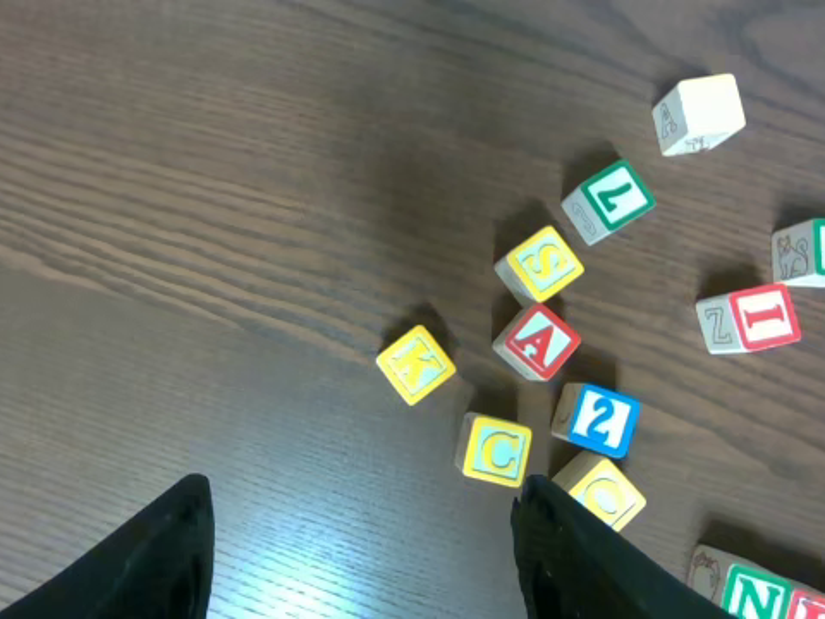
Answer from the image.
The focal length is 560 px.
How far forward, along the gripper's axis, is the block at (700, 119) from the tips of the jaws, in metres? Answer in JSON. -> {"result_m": 0.234}
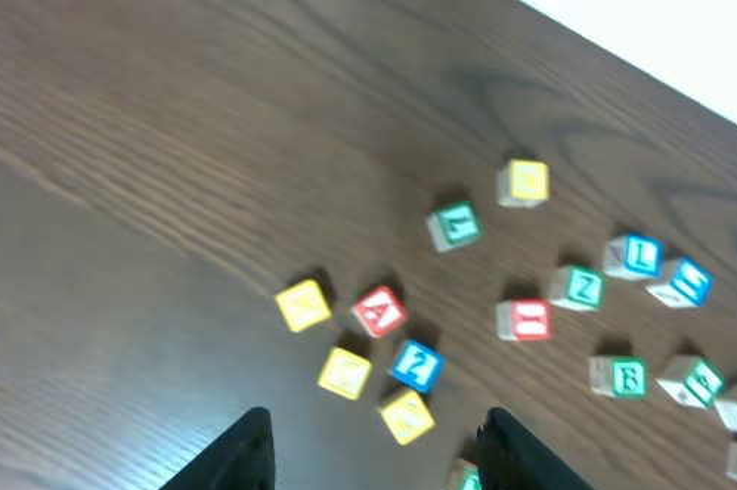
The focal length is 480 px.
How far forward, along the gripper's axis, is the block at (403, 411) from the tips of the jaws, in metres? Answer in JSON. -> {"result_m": 0.201}
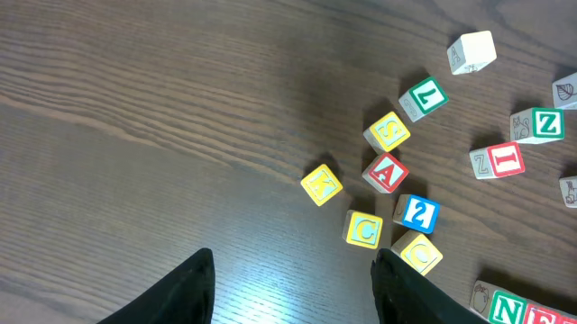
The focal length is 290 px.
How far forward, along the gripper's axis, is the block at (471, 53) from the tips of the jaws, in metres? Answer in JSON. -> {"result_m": 0.235}
